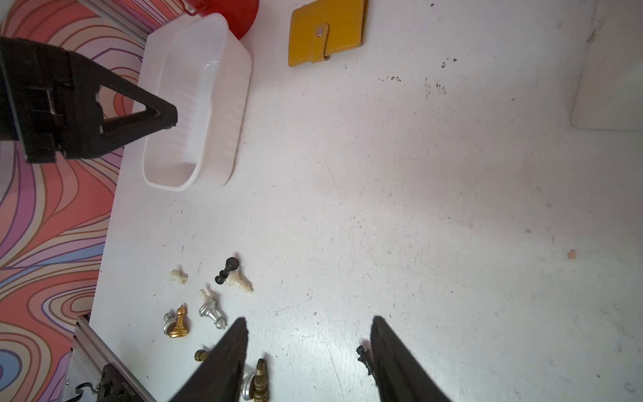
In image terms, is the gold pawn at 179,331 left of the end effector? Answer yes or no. Yes.
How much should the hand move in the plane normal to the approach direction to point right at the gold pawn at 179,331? Left: 7.9 inches and down: 9.2 inches.
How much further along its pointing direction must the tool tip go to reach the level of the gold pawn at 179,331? Roughly 6.3 inches.
